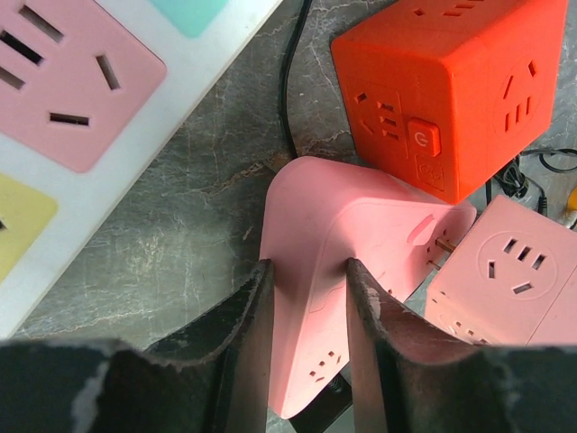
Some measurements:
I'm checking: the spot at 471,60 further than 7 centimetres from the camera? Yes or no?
Yes.
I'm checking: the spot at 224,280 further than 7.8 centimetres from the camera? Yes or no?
Yes.
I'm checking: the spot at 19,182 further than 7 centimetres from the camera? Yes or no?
Yes.
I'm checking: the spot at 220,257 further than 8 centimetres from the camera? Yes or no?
Yes.
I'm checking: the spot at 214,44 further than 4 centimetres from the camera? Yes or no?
Yes.
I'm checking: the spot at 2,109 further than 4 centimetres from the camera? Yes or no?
Yes.
